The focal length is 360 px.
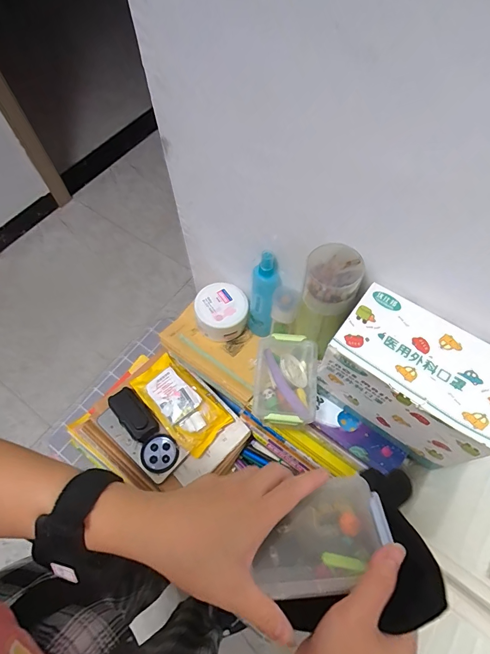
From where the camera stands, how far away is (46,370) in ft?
4.797

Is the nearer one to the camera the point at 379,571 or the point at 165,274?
the point at 379,571

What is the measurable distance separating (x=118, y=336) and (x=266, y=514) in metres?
1.327

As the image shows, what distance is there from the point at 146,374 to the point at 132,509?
1.560ft

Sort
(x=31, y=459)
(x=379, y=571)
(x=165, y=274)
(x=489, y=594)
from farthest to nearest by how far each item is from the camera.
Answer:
(x=165, y=274) > (x=489, y=594) > (x=31, y=459) > (x=379, y=571)

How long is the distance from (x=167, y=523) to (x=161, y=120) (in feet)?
1.435

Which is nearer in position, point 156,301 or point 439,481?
point 439,481

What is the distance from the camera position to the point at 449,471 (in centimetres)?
46.6

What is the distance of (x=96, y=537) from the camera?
24.2 cm

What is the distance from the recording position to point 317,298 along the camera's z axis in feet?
1.381

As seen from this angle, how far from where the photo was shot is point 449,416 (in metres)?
0.361

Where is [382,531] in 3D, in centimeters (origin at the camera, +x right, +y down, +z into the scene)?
(11.0, 16.4, 29.0)

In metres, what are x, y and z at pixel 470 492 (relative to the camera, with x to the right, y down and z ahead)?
(0.278, 0.205, 0.448)

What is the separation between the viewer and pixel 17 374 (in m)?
1.443

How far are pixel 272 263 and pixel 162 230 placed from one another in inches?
51.91

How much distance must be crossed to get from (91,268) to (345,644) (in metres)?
1.607

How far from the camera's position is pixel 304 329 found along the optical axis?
0.493 metres

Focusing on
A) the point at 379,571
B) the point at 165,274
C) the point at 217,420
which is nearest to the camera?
the point at 379,571

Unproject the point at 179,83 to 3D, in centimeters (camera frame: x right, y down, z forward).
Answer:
(-7.0, -25.9, 38.6)

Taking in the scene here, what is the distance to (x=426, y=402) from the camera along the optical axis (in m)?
0.367

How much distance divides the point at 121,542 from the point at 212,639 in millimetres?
531

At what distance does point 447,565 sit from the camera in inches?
16.37

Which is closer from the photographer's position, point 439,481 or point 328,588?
point 328,588
